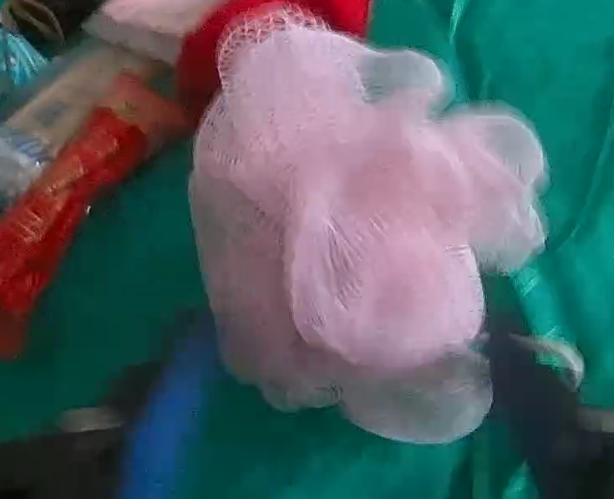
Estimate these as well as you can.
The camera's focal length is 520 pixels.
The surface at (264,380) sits 5 inches from the camera.
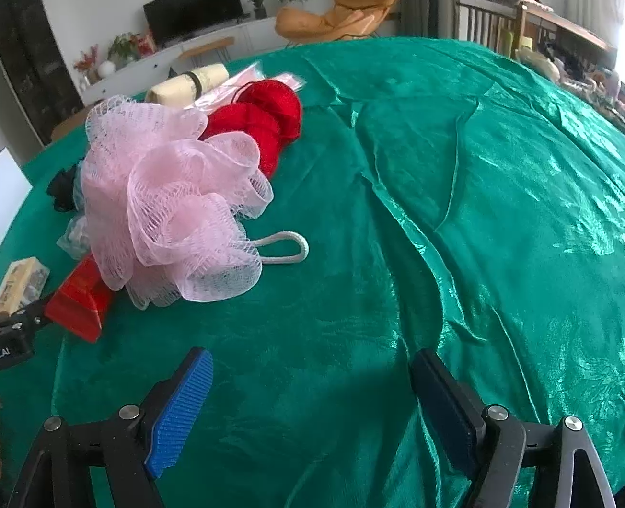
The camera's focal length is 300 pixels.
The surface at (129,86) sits 84 inches from the camera.
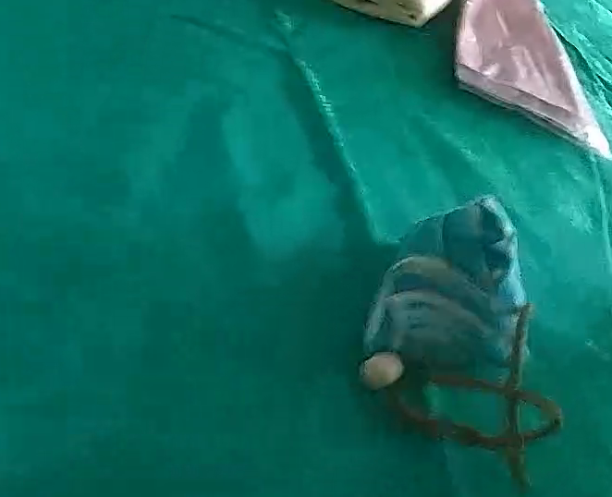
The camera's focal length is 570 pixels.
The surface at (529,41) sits 12 inches from the camera.
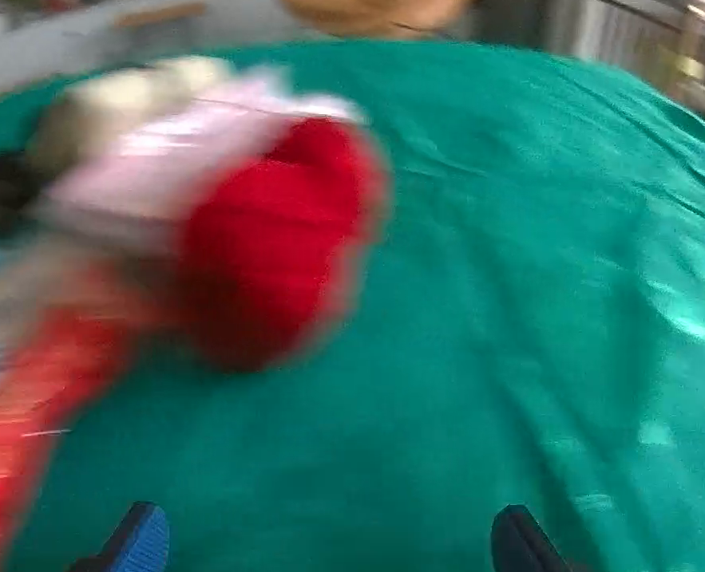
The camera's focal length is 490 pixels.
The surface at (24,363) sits 5 inches from the camera.
